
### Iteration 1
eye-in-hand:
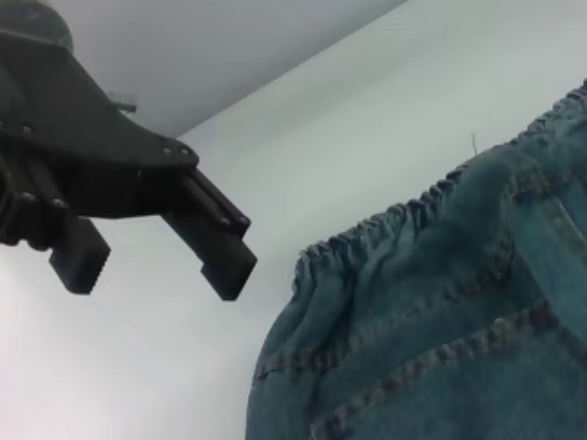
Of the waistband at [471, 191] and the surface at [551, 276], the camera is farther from the waistband at [471, 191].

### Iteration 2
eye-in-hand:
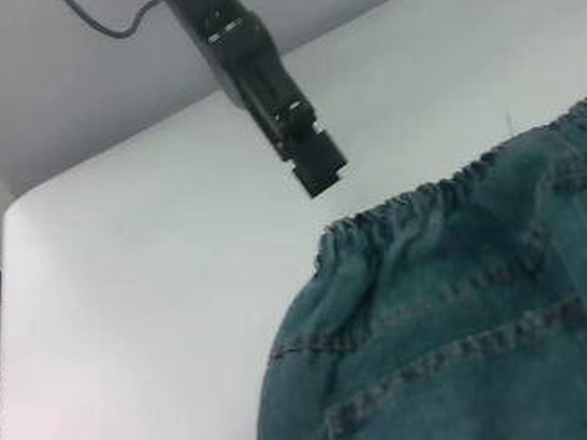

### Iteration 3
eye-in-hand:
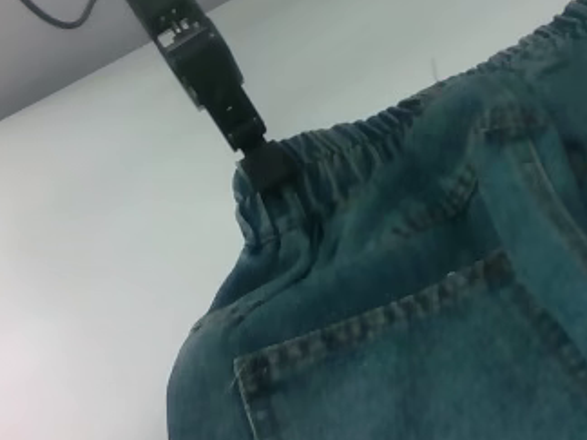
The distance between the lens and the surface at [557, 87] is 481 mm.
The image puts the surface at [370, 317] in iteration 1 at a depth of 492 mm.

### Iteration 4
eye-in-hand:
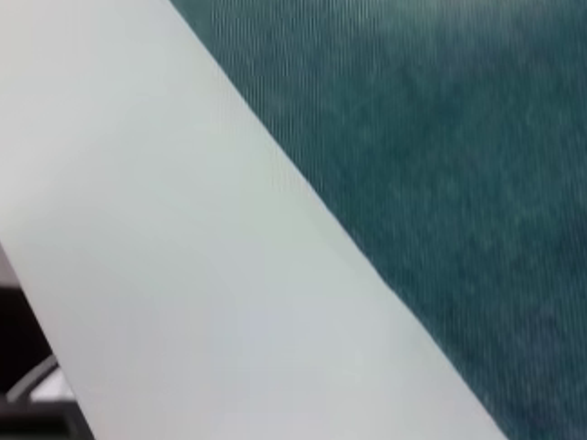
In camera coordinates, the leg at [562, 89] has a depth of 230 mm.
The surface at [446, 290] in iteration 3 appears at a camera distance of 416 mm.
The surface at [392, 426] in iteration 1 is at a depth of 426 mm.
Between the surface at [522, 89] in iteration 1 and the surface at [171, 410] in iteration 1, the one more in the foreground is the surface at [171, 410] in iteration 1.
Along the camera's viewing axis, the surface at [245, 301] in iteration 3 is 455 mm out.
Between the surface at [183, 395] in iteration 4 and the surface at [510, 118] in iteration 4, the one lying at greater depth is the surface at [183, 395] in iteration 4.
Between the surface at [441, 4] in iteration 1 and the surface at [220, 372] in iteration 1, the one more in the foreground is the surface at [220, 372] in iteration 1.
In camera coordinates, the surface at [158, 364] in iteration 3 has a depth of 469 mm.
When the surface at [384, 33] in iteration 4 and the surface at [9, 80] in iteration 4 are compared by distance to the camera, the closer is the surface at [384, 33] in iteration 4.
